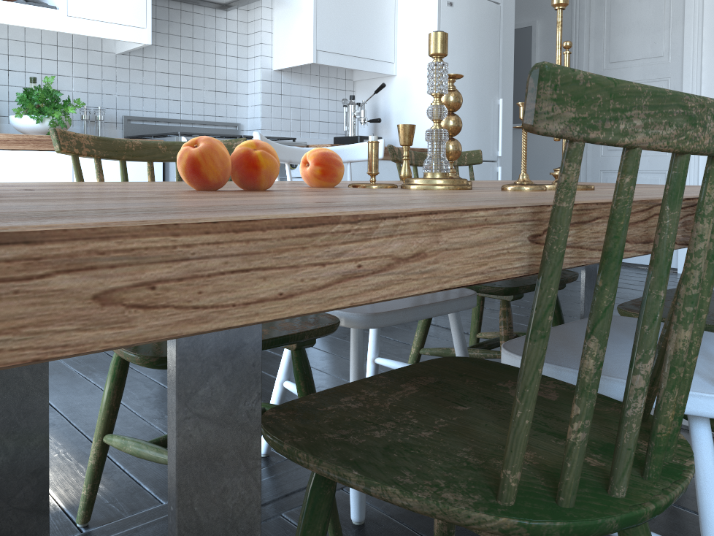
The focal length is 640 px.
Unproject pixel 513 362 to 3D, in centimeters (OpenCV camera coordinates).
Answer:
(26, 16, 111)

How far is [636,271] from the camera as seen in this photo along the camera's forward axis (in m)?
4.97

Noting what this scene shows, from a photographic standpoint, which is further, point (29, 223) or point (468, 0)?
point (468, 0)

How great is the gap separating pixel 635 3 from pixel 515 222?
17.4ft

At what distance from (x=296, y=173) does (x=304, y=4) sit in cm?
98

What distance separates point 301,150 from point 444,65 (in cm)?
67

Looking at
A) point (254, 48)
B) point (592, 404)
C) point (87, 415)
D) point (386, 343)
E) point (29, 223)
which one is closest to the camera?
point (29, 223)

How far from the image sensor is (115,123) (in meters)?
3.24

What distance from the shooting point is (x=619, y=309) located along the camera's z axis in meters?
1.47

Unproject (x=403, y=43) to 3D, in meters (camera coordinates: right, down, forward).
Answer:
(0.28, -1.35, 3.75)

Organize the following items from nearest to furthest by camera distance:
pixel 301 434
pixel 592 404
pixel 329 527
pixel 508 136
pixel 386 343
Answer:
pixel 592 404
pixel 301 434
pixel 329 527
pixel 386 343
pixel 508 136

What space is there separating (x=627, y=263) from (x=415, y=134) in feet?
9.23

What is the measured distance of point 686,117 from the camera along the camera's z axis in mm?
520

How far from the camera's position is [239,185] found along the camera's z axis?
3.42ft

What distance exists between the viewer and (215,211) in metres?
0.44

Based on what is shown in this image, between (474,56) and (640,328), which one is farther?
(474,56)

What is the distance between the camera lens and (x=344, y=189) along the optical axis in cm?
116

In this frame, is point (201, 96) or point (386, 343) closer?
point (386, 343)

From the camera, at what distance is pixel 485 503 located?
24.3 inches

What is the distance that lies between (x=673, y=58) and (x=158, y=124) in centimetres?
385

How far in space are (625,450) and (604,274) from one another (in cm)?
18

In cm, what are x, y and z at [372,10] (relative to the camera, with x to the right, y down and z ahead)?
(9, -150, 362)

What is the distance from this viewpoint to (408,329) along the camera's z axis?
3.09m
